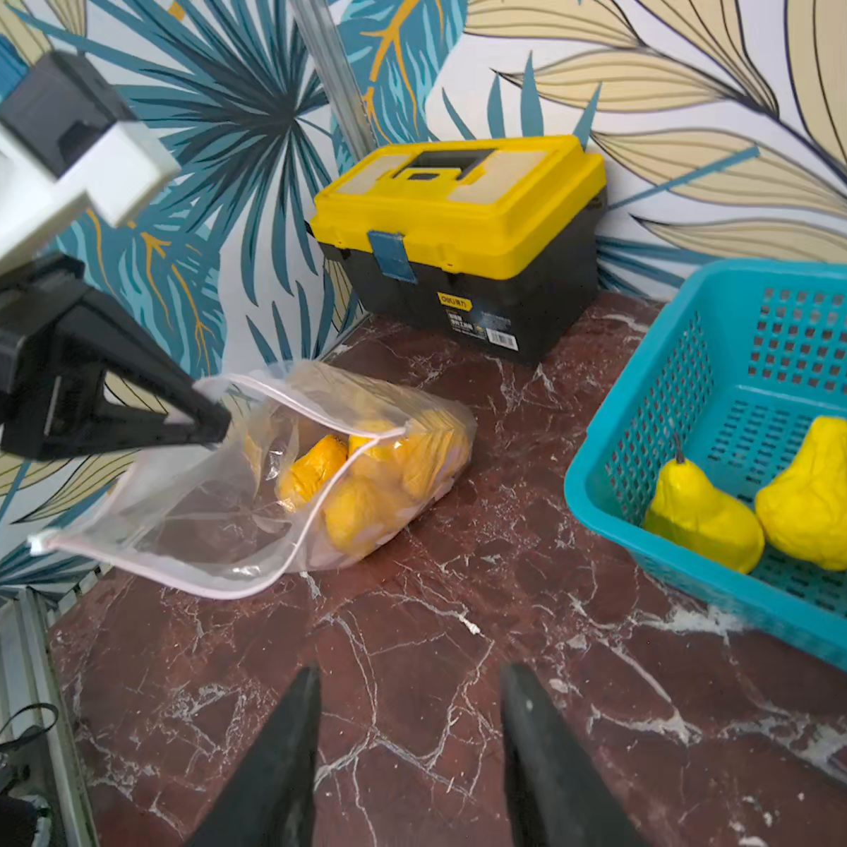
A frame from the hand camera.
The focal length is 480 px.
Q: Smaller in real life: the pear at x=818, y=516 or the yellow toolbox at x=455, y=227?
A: the pear
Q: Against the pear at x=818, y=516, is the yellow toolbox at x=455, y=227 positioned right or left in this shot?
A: left
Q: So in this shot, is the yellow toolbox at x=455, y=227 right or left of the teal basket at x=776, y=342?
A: left
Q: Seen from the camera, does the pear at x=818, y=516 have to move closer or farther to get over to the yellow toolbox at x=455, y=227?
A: farther
